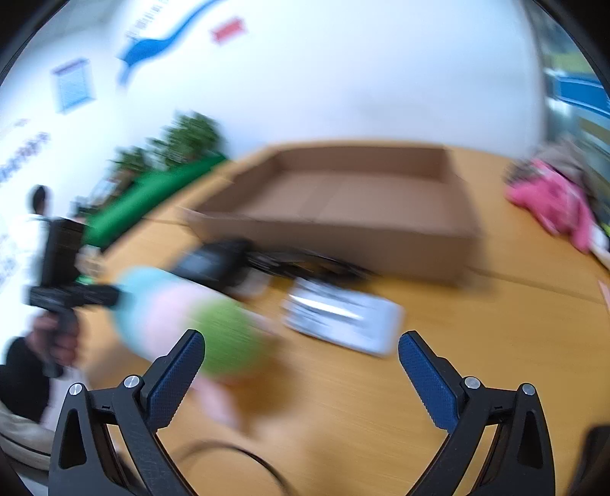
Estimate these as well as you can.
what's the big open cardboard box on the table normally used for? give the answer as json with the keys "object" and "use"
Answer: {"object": "cardboard box", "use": "holding, storing or carrying things"}
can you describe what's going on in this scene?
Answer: it's a blurry view of a wooden table with a big open brown box, a colourful plush-looking thing, a silvery-white packet and some dark items on it. on the left, a hand is holding a black device near the plush-looking thing. behind the table are white walls, with some green plants off to the left and a pink cloth over on the right.
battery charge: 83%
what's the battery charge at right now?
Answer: it's at 83%
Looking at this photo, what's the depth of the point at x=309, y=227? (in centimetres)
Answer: 26.1 centimetres
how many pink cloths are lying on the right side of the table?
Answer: there's one pink cloth on the right side.
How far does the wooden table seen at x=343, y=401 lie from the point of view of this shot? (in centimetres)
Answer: 16.9 centimetres
